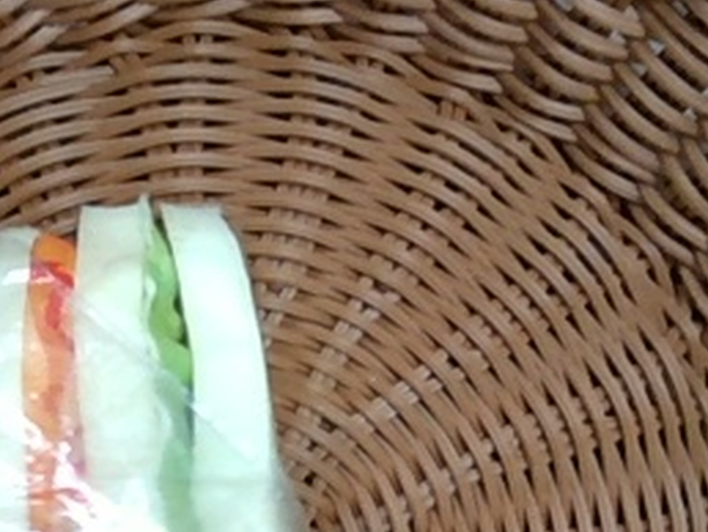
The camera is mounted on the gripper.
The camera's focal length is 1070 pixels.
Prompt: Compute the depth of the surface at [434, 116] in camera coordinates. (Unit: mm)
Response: 212 millimeters.

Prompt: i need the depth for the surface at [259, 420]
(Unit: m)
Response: 0.161 meters.

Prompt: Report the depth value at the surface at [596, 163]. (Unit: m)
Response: 0.213 meters.

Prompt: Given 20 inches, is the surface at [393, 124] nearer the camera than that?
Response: Yes.

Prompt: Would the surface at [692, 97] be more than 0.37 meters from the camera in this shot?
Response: No.

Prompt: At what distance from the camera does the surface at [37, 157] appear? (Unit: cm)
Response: 20.2 centimeters.

